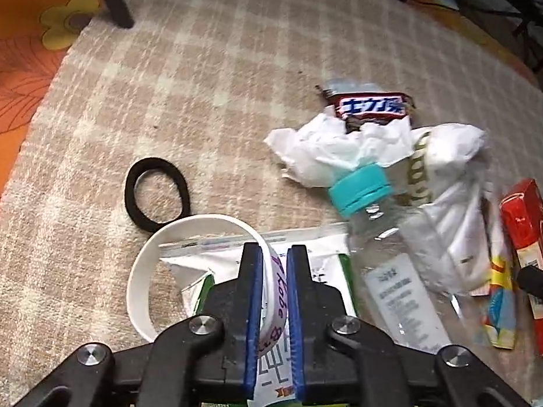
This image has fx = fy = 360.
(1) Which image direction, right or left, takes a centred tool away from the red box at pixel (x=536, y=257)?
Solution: left
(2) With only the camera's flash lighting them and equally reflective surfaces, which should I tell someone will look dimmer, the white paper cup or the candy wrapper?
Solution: the candy wrapper
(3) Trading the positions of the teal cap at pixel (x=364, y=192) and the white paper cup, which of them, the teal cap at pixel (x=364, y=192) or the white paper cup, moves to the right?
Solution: the white paper cup
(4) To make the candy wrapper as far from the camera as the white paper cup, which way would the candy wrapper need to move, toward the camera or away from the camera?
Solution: toward the camera
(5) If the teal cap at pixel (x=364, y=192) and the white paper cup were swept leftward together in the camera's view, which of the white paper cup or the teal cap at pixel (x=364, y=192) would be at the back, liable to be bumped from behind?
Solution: the teal cap
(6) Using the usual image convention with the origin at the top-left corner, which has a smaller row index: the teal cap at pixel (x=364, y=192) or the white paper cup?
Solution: the teal cap
